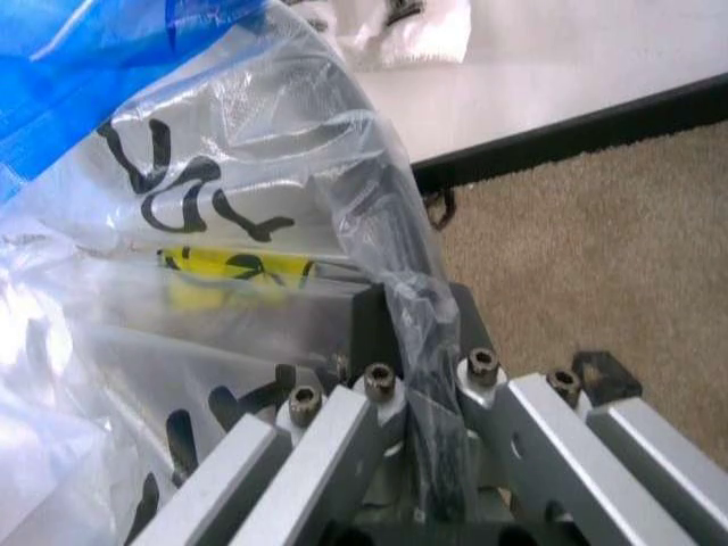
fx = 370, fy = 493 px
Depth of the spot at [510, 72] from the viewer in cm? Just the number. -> 44.5
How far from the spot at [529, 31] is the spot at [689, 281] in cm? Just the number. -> 26.6
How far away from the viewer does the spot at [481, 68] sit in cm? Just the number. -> 44.8
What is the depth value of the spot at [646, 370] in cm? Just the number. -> 37.5
